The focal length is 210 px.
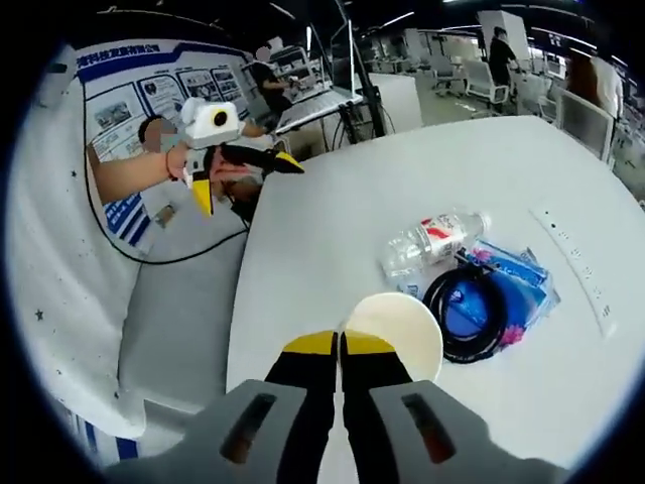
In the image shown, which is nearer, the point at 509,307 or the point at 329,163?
the point at 509,307

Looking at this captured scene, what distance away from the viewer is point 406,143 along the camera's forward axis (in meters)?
0.546

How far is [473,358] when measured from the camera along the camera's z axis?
0.166m

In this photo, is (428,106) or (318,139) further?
(428,106)

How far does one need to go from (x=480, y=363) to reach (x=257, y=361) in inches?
11.45

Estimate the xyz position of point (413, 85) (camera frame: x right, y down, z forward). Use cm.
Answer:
(75.0, -140.2, 151.9)

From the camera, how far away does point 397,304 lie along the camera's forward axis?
121mm

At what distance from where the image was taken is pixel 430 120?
249.5 cm

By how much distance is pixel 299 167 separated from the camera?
31.9 cm

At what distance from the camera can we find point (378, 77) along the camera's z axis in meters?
1.874

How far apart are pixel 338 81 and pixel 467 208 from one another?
2.055ft

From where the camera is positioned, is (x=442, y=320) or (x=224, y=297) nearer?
(x=442, y=320)

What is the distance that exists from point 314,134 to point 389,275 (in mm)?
1628

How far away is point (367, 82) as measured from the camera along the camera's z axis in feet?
1.917

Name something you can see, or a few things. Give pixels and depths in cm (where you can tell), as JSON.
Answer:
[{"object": "blue packet", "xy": [514, 287]}, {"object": "clear plastic bottle", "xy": [431, 240]}, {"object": "cup", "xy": [396, 333], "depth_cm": 11.7}]

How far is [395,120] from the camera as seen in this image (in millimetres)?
1757

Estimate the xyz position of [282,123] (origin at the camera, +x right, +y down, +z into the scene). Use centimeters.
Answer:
(-15.3, -33.9, 57.0)

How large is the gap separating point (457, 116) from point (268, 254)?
3370 mm
